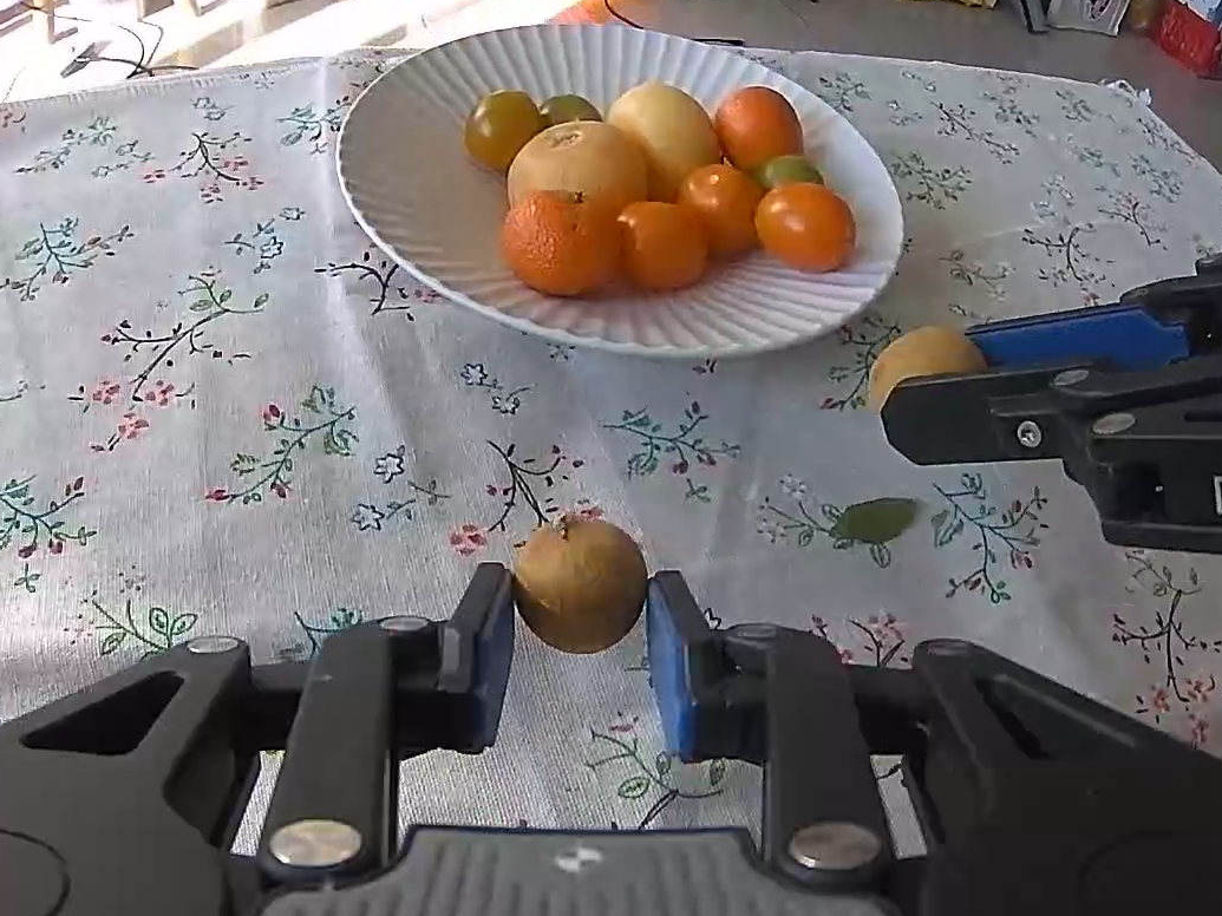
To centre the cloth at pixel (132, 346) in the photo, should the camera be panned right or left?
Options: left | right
left
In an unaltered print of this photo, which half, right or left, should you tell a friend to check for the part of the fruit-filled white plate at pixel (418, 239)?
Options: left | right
left
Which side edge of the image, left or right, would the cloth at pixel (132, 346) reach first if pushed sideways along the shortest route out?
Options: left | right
left
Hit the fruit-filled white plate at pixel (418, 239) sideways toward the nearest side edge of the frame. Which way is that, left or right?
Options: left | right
left
